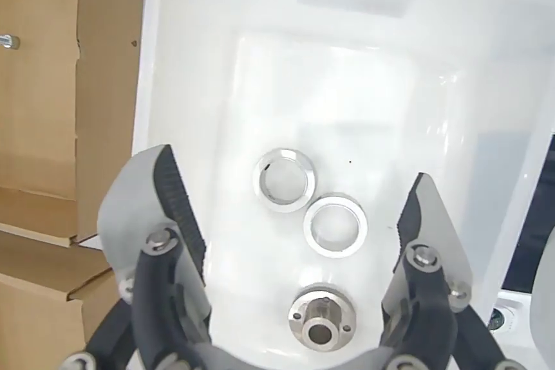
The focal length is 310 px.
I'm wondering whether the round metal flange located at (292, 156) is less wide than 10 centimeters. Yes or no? Yes
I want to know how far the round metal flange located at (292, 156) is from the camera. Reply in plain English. The camera is 24.0 centimeters from the round metal flange located at (292, 156).
